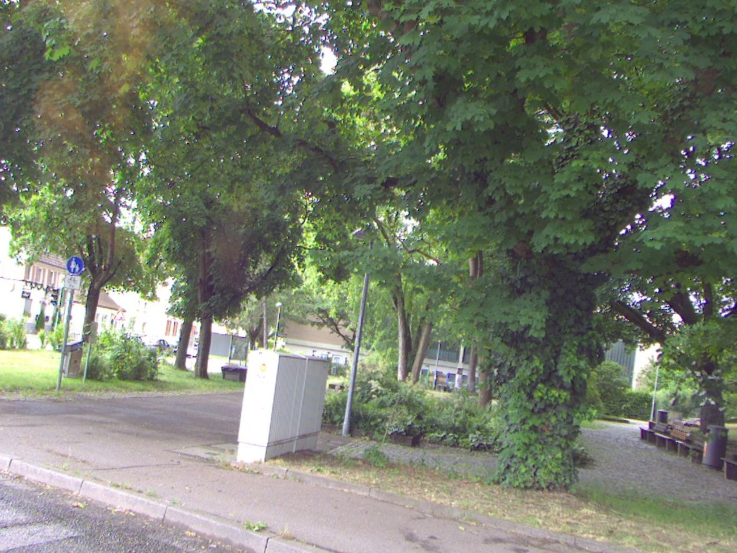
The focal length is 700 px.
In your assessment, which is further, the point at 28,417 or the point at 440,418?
the point at 440,418

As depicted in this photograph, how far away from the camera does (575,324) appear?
28.2 feet

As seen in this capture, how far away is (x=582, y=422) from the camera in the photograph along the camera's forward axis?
27.4ft

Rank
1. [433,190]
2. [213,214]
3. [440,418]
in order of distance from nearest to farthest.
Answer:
[433,190], [440,418], [213,214]

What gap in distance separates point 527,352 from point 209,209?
15.7 m

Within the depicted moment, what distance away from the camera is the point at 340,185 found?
10.0m

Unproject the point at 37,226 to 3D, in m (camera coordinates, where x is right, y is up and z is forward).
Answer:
(-12.52, 1.84, 25.57)

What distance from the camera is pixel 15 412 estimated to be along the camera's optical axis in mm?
10438

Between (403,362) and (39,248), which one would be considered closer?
(39,248)

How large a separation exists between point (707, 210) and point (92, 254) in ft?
94.5

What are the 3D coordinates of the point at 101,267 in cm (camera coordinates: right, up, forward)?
(-1185, 38, 3007)

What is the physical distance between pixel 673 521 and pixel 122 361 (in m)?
16.4

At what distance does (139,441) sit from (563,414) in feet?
18.3

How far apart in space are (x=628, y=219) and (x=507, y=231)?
185cm

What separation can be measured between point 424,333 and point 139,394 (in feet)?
86.4

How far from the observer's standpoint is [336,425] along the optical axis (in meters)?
14.4

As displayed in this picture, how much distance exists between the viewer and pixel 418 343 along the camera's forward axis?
1709 inches

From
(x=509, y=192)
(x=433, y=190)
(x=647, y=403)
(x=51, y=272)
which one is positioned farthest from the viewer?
(x=51, y=272)

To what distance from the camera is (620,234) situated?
337 inches

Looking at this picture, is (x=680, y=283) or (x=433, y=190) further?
(x=680, y=283)

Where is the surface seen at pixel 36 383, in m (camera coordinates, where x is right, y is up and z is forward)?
(-7.59, -2.33, 15.20)

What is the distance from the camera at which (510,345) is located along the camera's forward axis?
29.2 ft

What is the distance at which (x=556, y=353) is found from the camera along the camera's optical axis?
870 centimetres
